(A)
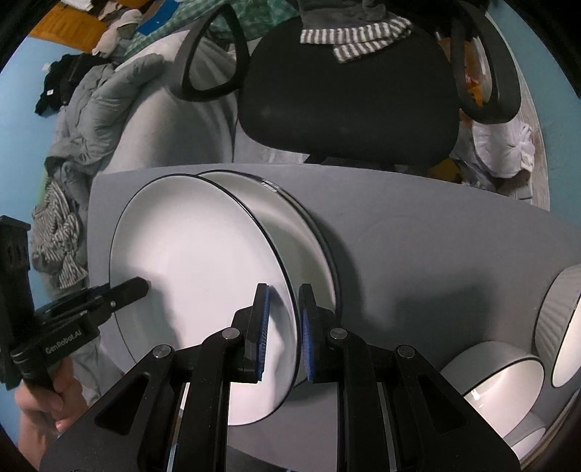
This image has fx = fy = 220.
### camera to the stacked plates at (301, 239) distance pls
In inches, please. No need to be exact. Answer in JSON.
{"estimate_in": 5}

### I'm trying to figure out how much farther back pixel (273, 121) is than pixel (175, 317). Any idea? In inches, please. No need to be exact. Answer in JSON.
{"estimate_in": 9}

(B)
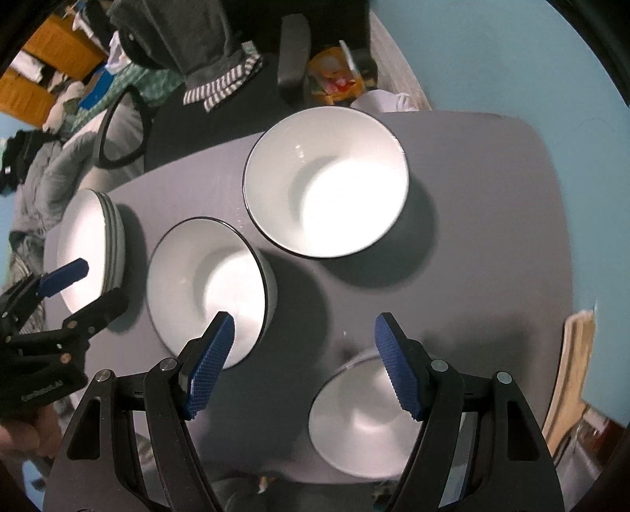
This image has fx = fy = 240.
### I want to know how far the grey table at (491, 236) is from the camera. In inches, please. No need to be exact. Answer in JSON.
{"estimate_in": 6}

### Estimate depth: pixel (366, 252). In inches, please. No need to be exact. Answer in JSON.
{"estimate_in": 7}

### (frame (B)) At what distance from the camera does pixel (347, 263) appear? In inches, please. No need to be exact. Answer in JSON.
{"estimate_in": 7}

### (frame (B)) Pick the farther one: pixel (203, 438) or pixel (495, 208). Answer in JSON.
{"estimate": "pixel (203, 438)"}

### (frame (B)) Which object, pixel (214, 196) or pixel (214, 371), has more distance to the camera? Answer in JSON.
{"estimate": "pixel (214, 196)"}

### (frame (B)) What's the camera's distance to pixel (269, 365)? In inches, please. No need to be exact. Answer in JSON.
{"estimate_in": 8}

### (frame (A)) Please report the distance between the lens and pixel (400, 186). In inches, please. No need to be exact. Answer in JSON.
{"estimate_in": 5}

